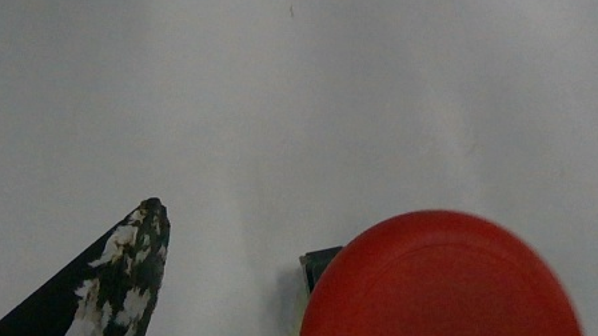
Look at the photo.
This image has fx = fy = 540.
> How far does the red button at (x=443, y=316) sit from the gripper fingertips?
3.0 cm
